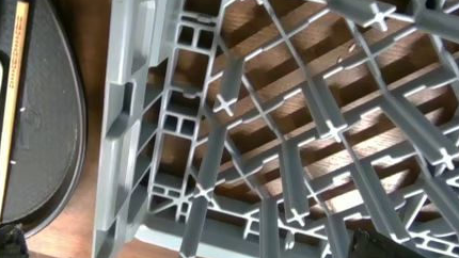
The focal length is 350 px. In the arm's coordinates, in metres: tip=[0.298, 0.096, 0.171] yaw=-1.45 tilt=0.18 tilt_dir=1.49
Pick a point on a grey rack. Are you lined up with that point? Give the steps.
Grey rack: at (156, 204)
Where the gripper would land: (231, 74)
Offset right in the picture: about -0.059 m
Offset up in the picture: about -0.120 m
Picture right, in the arm's axes = (cos(yaw), sin(yaw)) = (cos(-1.45), sin(-1.45)) = (0.121, -0.993)
Picture up, in the arm's axes = (-sin(yaw), cos(yaw)) = (0.993, 0.121)
Move = offset right * picture right + offset up * picture up = -0.059 * (0.121, -0.993) + (-0.120) * (0.993, 0.121) = (-0.126, 0.044) m
Goal = tip + move = (0.298, 0.096) + (-0.126, 0.044) = (0.172, 0.140) m
Length of the move = sqrt((-0.126)^2 + 0.044^2) = 0.133 m
Lined up (within 0.02 m)? 0.133 >= 0.02, so no
